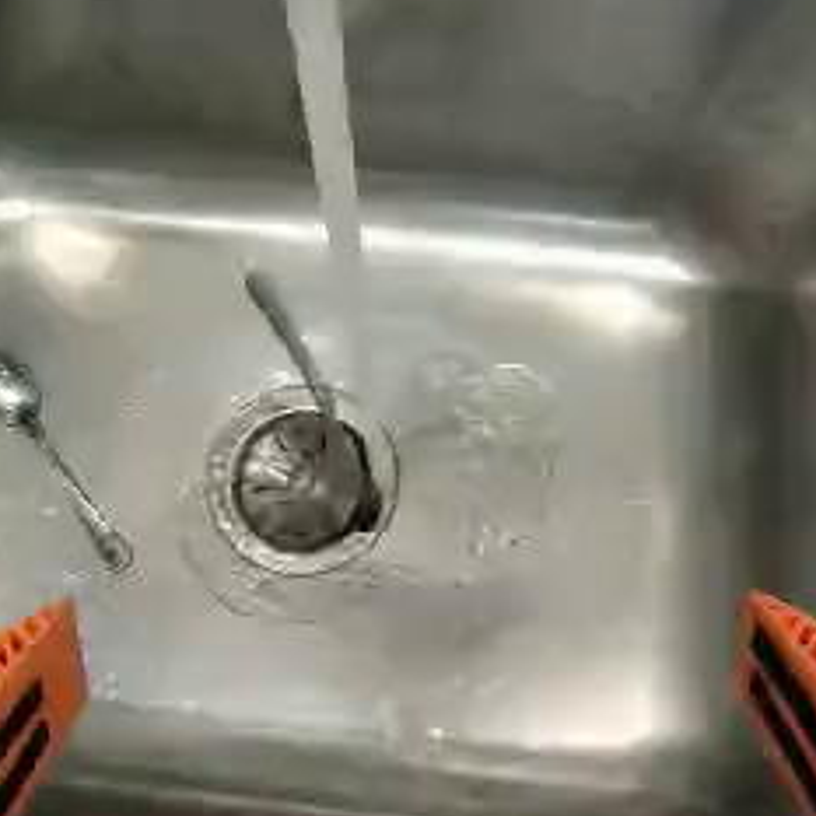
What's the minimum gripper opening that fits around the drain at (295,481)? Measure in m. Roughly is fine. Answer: 0.11 m.
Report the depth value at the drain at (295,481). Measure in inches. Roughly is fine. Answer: 20 in.
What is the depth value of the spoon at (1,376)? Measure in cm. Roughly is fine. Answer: 50 cm.
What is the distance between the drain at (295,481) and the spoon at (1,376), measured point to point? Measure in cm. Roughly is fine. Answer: 19 cm.
